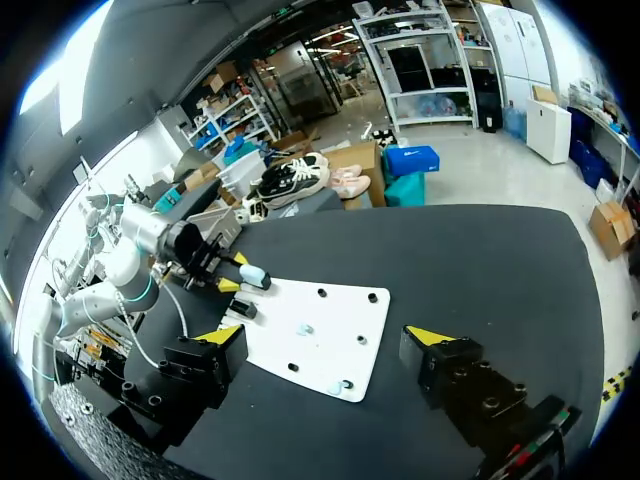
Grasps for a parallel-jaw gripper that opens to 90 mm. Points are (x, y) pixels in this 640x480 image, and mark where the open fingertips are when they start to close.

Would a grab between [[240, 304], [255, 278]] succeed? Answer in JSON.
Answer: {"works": false, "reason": "finger_hits_object"}

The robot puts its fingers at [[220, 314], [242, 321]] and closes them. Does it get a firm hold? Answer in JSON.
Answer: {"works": false, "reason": "slips"}

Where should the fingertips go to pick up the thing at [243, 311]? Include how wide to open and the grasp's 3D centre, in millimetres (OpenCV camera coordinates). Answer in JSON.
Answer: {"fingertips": [[238, 325], [254, 296]], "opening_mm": 62, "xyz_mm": [-141, 109, 351]}

